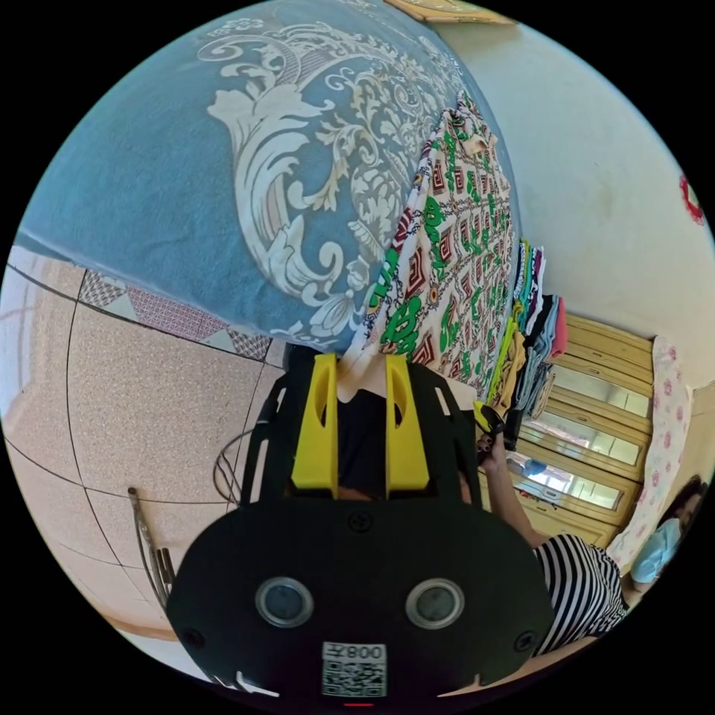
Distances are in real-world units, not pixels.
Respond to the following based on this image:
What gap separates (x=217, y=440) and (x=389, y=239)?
942mm

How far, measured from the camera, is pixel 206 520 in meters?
0.738

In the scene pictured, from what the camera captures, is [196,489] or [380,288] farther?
[196,489]

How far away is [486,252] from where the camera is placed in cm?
43.2

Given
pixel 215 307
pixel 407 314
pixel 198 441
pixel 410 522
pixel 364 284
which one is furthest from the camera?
pixel 198 441

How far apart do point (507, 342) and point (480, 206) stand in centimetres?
74.9

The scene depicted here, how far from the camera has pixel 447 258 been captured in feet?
0.927

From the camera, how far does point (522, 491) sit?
1392mm

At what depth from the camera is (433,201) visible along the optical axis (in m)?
0.224

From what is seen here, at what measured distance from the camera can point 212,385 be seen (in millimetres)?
665

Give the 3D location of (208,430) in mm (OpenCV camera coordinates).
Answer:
(-609, 272, 691)

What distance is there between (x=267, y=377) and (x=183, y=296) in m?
0.770

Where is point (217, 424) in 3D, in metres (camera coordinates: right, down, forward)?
(-0.579, 0.249, 0.714)

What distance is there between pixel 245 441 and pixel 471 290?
1.002 meters

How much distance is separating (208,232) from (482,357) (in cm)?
67.6

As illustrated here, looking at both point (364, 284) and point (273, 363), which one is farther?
point (273, 363)

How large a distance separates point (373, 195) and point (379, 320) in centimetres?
11.8

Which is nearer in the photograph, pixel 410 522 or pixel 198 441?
pixel 410 522

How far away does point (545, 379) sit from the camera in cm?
111.6

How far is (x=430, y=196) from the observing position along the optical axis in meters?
0.217

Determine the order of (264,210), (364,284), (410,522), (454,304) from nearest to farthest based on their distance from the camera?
(410,522) < (264,210) < (364,284) < (454,304)

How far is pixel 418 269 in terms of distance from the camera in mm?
226

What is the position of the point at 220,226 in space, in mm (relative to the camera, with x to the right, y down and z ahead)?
(-79, -78, 88)
